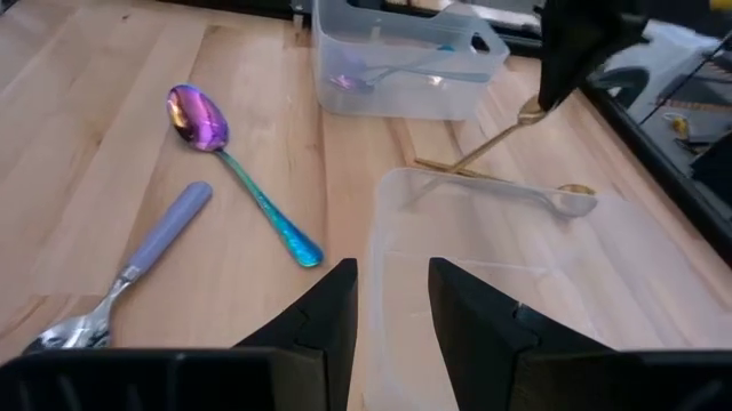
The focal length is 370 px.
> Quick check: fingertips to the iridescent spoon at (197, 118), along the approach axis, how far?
About 22 cm along the axis.
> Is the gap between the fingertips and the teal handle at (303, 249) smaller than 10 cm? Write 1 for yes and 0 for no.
0
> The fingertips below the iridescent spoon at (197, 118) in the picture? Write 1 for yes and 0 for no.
1.
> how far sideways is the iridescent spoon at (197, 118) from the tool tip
For the iridescent spoon at (197, 118): 15 cm left.
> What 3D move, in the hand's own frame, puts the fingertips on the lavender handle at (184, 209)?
The gripper should go 14 cm left, 4 cm down and 15 cm forward.
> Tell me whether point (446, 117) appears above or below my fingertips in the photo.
In the photo, point (446, 117) is above the fingertips.
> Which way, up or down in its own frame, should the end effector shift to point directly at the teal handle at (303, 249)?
For pointing at the teal handle at (303, 249), the required vertical shift in the tool frame is down.
